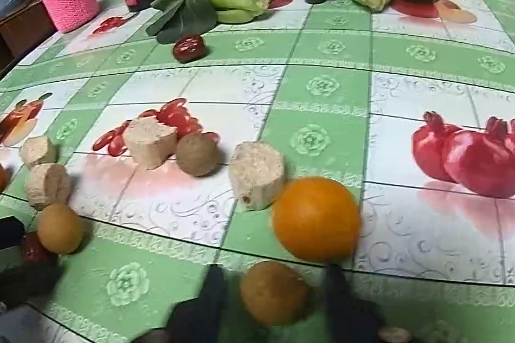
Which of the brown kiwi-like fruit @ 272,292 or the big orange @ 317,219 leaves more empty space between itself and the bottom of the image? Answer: the big orange
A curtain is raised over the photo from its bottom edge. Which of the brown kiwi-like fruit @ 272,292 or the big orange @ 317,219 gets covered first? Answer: the brown kiwi-like fruit
